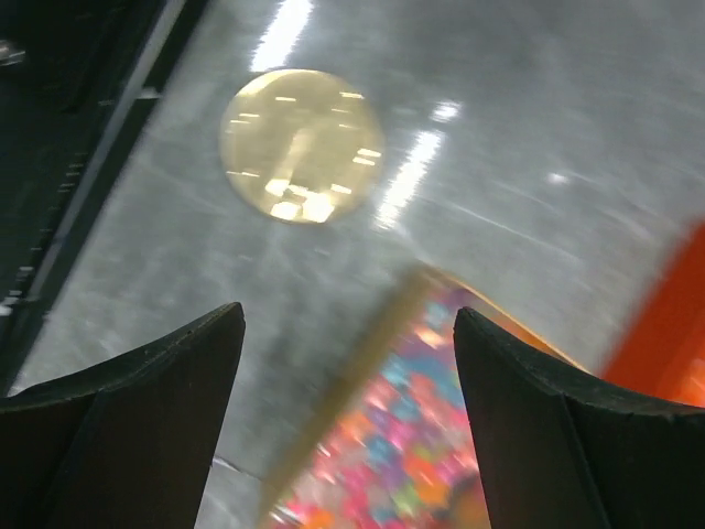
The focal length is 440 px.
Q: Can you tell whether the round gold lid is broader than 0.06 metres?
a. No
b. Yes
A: b.
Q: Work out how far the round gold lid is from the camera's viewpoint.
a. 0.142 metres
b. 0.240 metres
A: b.
